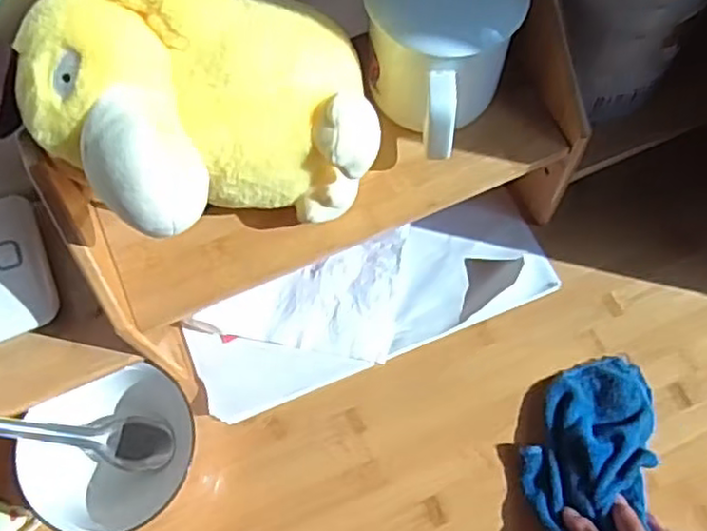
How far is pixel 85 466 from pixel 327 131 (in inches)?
12.85

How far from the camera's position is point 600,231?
63.9 centimetres

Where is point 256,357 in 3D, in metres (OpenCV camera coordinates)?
(-0.080, 0.075, 0.569)

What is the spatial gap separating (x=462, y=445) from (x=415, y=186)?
0.21m

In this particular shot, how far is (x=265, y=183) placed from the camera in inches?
16.39

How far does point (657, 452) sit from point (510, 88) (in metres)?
0.30

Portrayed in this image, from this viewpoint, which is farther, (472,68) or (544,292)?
(544,292)

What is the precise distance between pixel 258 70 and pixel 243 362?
0.27 m

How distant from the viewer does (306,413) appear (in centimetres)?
55.4

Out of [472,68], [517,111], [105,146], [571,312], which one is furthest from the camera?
[571,312]

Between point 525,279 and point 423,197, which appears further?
point 525,279

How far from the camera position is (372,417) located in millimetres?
552

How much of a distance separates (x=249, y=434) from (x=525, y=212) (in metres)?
0.31

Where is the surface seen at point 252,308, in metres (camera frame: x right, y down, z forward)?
(-0.085, 0.036, 0.582)

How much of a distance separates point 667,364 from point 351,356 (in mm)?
257

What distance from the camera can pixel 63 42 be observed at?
360 mm

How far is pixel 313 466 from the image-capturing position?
1.767 ft

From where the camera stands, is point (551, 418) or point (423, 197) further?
point (551, 418)

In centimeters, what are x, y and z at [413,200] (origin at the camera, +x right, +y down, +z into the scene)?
(4.2, -4.5, 48.4)

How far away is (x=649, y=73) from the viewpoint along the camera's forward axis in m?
0.53

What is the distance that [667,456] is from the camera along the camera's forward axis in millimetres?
544

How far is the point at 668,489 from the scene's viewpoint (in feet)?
1.76

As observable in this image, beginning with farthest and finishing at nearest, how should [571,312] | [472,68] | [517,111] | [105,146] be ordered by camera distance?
1. [571,312]
2. [517,111]
3. [472,68]
4. [105,146]
